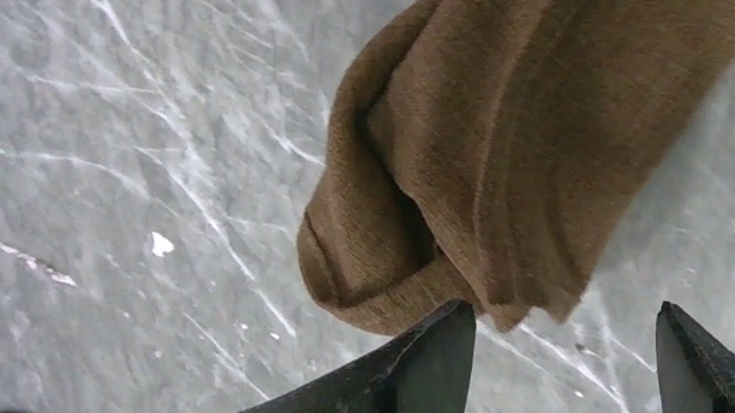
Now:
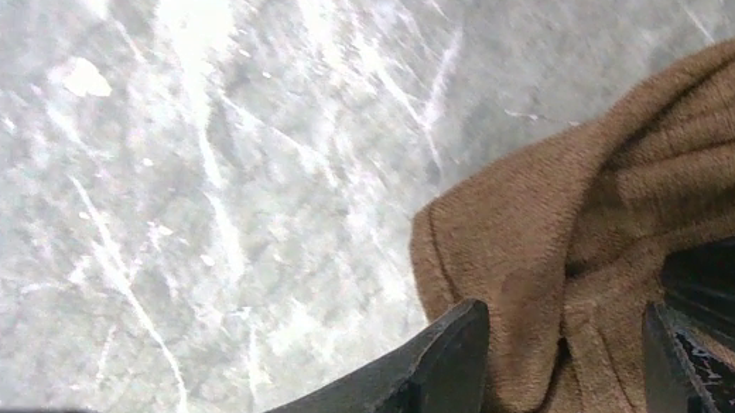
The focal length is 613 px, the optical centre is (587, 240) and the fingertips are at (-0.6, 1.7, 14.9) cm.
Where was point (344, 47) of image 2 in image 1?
[268, 144]
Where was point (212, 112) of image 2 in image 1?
[227, 230]
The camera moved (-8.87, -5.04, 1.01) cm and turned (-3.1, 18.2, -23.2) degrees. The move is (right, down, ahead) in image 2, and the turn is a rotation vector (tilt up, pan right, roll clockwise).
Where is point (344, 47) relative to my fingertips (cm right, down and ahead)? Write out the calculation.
Same point in image 1: (268, 144)
Lens distortion: small
Without the rotation = (268, 144) rotated by (3.1, -18.2, 23.2) degrees = (54, -115)
Disparity in x = 54 - 344 = -290 px
Pixels from centre = 54 - 587 = -533 px
Depth = (focal length * move right - pixels from centre * move ahead) / disparity = (613 * (-8.87) - (-533) * 1.01) / (-290) = (-5437.31 - (-538.33)) / (-290) = -4898.98 / (-290) = 16.9 cm
Right of the camera = (x - centre x) * depth / focal length = (344 - 587) * 16.9 / 613 = -6.7 cm
Down from the camera = (y - centre y) * depth / focal length = (47 - 240) * 16.9 / 613 = -5.3 cm
From the fingertips = (right, down, depth) - fingertips = (-6.7, -5.3, 16.9) - (-0.6, 1.7, 14.9) = (-6.1, -7.0, 2.0) cm
Would closing now pinch that exact spot? no
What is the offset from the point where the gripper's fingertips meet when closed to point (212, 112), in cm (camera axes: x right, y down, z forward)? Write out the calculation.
Same point in image 1: (227, 230)
Lens distortion: small
Without the rotation = (227, 230) rotated by (3.1, -18.2, 23.2) degrees = (-52, -42)
Disparity in x = -52 - 212 = -264 px
Pixels from centre = -52 - 587 = -639 px
Depth = (focal length * move right - pixels from centre * move ahead) / disparity = (613 * (-8.87) - (-639) * 1.01) / (-264) = (-5437.31 - (-645.39)) / (-264) = -4791.92 / (-264) = 18.2 cm
Right of the camera ≈ -11.3 cm
Down from the camera ≈ -3.8 cm
From the fingertips = (right, down, depth) - fingertips = (-11.3, -3.8, 18.2) - (-0.6, 1.7, 14.9) = (-10.7, -5.5, 3.3) cm
Would closing now pinch that exact spot? no
